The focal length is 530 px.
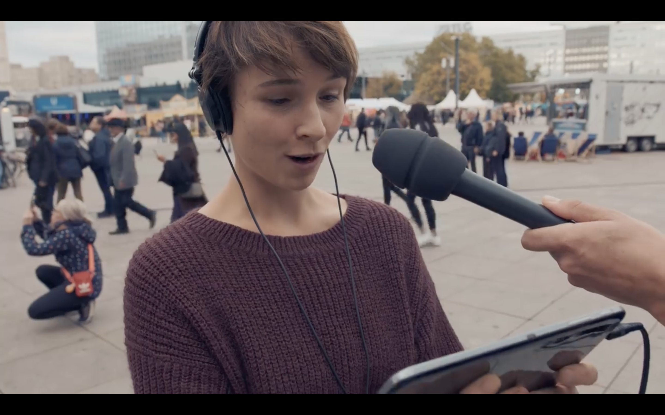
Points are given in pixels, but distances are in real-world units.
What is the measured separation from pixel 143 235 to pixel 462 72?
52.8 meters

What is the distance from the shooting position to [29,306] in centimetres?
454

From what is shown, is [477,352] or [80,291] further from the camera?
[80,291]

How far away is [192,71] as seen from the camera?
1.27m

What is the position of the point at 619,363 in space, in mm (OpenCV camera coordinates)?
(1911, 1040, 3559)

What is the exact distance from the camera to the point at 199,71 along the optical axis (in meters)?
1.24

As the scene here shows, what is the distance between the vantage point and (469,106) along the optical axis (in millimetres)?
34125

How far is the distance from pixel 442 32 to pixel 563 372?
69.3 metres

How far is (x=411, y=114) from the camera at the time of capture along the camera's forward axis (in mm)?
7348

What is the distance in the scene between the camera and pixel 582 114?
22.5m

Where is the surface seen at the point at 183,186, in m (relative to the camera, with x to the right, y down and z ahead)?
(-1.63, -0.23, 5.82)

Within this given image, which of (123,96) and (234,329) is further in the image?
(123,96)

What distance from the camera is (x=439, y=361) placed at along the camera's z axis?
2.60ft

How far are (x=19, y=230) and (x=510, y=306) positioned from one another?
294 inches

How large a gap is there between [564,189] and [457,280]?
638cm

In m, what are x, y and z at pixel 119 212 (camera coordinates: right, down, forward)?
(-3.08, 0.07, 7.73)

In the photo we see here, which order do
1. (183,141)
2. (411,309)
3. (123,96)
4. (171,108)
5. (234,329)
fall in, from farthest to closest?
(123,96) > (171,108) > (183,141) > (411,309) > (234,329)

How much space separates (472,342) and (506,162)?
12409 millimetres

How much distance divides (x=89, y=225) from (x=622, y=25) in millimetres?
42004

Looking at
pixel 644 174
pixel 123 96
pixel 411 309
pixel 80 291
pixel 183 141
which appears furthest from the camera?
pixel 123 96

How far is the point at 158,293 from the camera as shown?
1.08 meters

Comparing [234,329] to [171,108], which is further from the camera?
[171,108]

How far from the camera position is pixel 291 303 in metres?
1.17
